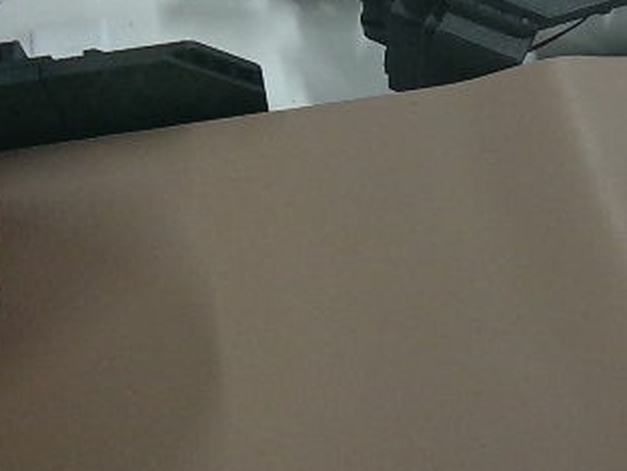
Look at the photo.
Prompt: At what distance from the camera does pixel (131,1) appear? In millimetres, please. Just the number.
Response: 661

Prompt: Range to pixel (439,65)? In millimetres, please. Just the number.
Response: 532

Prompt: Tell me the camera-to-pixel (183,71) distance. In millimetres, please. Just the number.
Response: 470

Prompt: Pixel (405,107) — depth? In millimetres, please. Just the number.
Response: 496

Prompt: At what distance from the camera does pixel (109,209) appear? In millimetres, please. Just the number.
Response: 482

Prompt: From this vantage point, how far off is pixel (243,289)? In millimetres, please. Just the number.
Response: 462

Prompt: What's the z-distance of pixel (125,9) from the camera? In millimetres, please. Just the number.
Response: 659

